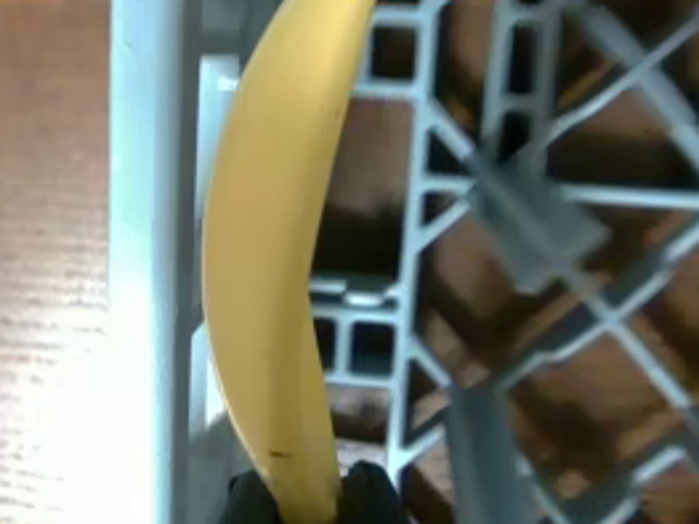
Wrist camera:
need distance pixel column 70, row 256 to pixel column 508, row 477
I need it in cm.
12.2 cm.
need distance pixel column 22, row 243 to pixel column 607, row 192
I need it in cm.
14.2 cm.
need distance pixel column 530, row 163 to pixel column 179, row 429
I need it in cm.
9.8 cm.
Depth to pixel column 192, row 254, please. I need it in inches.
4.7 in.
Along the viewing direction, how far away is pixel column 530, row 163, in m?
0.183 m.
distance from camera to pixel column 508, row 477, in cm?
15.9 cm.
